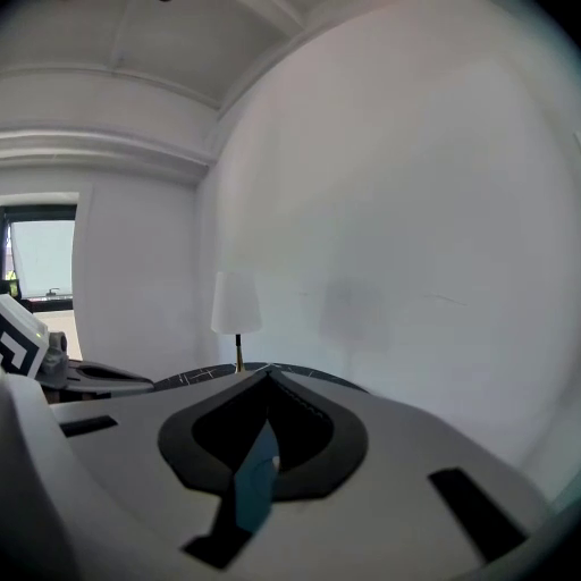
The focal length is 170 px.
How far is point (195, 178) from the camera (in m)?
1.38
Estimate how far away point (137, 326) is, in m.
1.25
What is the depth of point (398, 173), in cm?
37.6
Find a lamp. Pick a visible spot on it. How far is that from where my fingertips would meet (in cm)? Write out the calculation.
Where the fingertips would meet: pixel (263, 370), depth ≈ 10.7 cm
Lamp: pixel (235, 311), depth ≈ 46.4 cm
Ahead = object depth − fingertip depth = 46.4 − 10.7 = 35.7 cm
Right of the fingertips ≈ -9.9 cm
Down from the fingertips ≈ 0.7 cm
Straight-line distance = √(ahead² + right² + down²) = √(35.7² + (-9.9)² + 0.7²) = 37.1 cm
